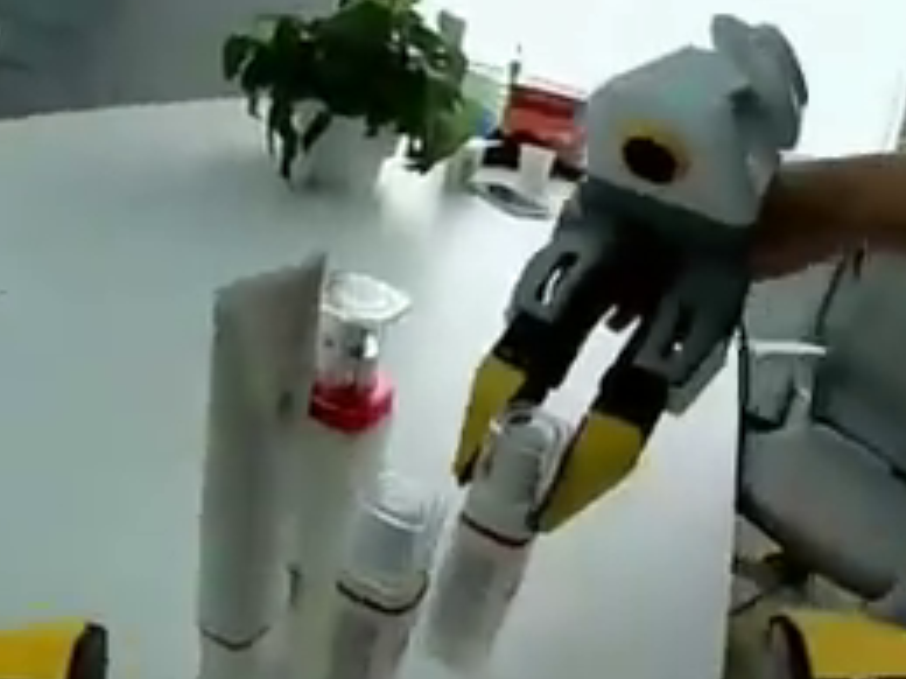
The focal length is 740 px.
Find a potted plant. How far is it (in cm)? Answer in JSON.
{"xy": [355, 82], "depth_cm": 96.8}
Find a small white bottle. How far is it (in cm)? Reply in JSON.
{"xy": [369, 610], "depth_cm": 24.2}
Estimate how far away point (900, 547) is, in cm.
108.8
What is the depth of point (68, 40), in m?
3.00
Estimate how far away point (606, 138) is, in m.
0.27
